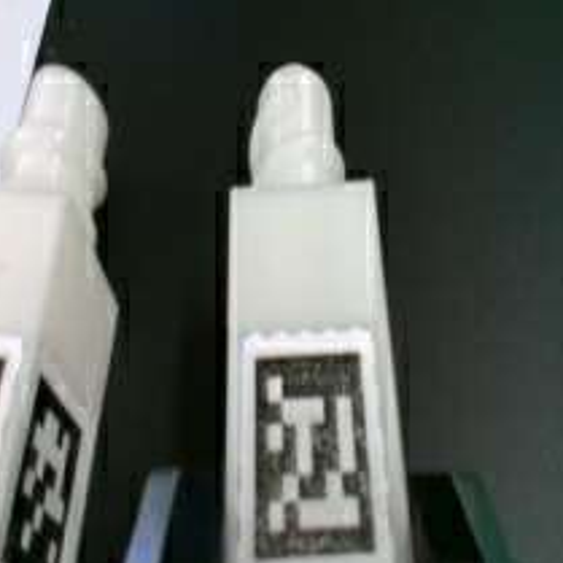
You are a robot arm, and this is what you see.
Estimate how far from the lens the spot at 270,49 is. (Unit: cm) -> Around 14.4 centimetres
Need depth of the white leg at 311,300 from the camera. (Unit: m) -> Around 0.082 metres
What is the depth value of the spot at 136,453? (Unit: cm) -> Around 10.4 centimetres
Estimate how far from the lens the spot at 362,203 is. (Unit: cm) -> Around 8.9 centimetres
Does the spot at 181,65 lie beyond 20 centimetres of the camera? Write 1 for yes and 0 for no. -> 0
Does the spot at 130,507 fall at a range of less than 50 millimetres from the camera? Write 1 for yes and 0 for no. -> 0
